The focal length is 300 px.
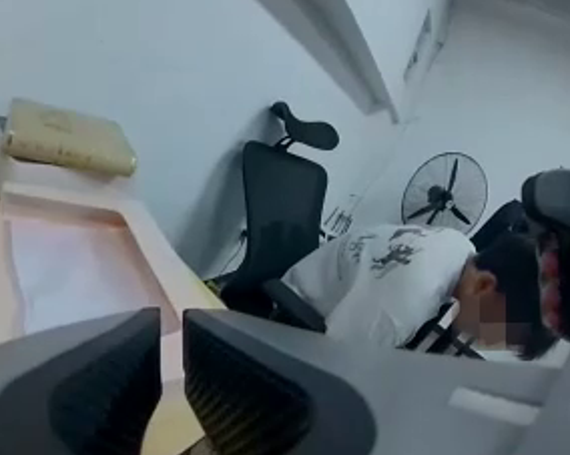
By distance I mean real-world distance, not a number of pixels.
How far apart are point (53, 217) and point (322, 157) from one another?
5.985 feet

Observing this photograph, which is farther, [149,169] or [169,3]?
[149,169]

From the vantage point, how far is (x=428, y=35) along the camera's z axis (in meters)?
2.424

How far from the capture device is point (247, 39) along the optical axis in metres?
0.870

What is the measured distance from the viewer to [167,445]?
12.05 inches

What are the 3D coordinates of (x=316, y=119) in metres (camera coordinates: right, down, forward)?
(0.194, -0.594, 1.680)

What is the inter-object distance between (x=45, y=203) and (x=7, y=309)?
0.579ft

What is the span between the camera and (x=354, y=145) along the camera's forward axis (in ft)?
8.588

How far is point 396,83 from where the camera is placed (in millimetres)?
2110

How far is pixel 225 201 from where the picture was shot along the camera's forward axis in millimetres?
1356

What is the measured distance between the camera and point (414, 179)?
284.2cm

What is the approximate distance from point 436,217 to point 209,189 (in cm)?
226.9

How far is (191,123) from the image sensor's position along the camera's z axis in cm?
87.9

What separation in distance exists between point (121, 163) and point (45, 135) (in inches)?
5.48

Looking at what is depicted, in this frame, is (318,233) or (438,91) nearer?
(318,233)

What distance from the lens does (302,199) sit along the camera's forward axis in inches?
54.34

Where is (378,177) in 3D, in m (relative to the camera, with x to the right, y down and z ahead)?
(0.950, -0.480, 3.167)

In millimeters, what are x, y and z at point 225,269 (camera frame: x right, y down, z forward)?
(-346, 261, 1844)

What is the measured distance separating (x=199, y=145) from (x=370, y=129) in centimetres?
222.2

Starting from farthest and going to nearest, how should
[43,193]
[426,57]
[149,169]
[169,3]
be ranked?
[426,57] > [149,169] > [169,3] > [43,193]

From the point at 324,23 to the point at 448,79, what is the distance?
2392 mm

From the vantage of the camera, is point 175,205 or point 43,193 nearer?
point 43,193

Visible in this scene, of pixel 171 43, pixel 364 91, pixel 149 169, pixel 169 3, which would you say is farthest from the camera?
pixel 364 91
